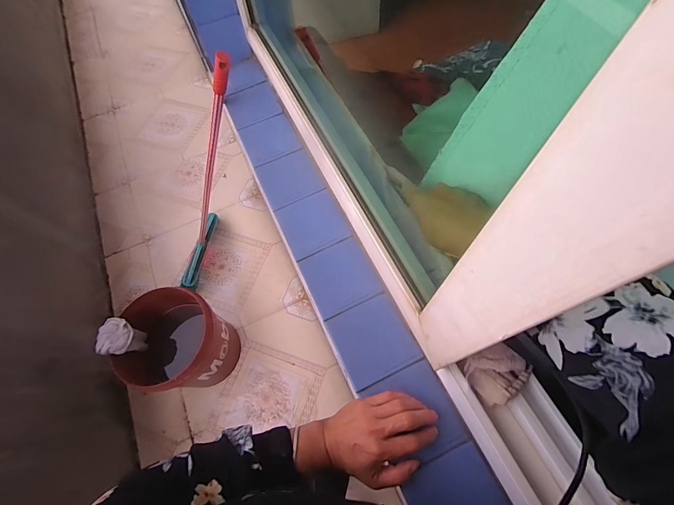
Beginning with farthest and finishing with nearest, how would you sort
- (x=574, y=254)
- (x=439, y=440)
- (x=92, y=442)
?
1. (x=92, y=442)
2. (x=439, y=440)
3. (x=574, y=254)

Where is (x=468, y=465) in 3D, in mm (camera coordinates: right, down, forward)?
(146, 237, 365)

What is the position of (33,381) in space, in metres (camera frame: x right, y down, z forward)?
(-0.878, 0.374, 0.951)

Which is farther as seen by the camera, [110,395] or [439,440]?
[110,395]

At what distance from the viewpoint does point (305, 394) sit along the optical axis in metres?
1.228

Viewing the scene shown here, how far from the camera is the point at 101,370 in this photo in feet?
3.977

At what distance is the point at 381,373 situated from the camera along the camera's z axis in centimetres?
41.4

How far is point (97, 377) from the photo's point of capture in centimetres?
118.6

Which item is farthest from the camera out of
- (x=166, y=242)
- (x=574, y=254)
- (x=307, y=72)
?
(x=166, y=242)

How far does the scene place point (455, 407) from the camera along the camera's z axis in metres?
0.386

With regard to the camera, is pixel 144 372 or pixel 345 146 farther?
pixel 144 372

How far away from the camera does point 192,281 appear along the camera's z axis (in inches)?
53.58

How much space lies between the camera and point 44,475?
34.98 inches

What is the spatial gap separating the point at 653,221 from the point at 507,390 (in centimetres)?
29.6

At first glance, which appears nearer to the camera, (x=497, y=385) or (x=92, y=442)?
(x=497, y=385)

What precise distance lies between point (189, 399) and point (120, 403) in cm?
25.0

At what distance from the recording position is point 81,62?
1.980 meters

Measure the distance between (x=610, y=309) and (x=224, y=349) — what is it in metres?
1.128

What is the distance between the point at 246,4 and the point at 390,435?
0.657 meters

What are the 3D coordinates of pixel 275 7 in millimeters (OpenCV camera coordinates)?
(-104, -417, 558)

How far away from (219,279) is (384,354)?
120.3 cm

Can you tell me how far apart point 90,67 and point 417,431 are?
263.4 centimetres

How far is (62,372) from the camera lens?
3.482ft
